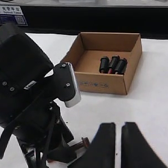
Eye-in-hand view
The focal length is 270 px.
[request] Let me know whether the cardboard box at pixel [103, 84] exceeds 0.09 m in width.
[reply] Yes
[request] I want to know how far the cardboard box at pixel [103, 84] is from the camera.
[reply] 20.8 in
